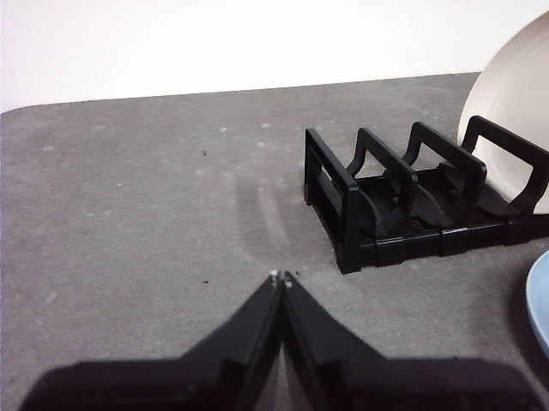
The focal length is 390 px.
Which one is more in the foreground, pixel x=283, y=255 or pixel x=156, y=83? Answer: pixel x=283, y=255
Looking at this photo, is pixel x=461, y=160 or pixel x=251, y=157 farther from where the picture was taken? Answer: pixel x=251, y=157
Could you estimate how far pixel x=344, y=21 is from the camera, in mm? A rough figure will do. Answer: 728
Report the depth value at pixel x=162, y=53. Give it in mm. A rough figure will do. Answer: 697
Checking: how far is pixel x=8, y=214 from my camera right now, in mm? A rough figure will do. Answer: 387
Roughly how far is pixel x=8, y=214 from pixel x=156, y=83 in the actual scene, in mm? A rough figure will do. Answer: 412
